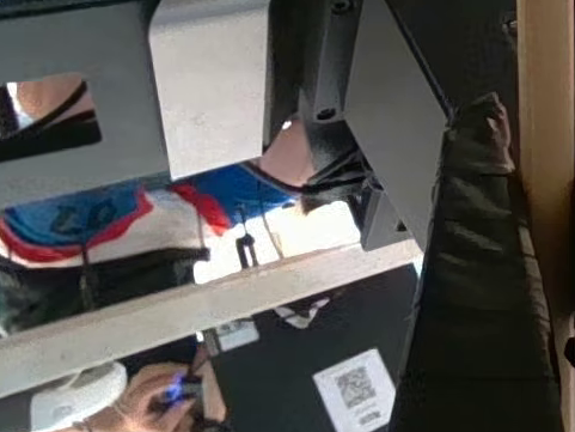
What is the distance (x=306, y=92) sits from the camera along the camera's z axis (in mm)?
426

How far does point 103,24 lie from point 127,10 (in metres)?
0.012

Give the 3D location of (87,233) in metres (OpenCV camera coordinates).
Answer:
(-0.334, 0.028, 1.458)

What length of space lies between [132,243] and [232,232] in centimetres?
26.7

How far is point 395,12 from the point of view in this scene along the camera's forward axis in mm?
332

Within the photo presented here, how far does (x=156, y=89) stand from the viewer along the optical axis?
374mm

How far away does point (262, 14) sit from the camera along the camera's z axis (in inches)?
13.49

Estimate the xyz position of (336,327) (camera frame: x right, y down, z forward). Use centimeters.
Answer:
(6.8, 14.7, 104.9)

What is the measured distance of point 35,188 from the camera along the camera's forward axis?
422 millimetres

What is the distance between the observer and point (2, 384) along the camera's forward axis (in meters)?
0.812

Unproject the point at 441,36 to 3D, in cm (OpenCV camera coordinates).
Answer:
(6.6, -7.7, 32.7)

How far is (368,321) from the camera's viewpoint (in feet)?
3.451

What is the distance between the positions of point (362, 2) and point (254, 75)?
0.206ft

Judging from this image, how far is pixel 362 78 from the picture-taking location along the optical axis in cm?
38.9

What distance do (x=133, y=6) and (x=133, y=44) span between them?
0.073ft

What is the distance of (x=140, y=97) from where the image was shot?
378 millimetres
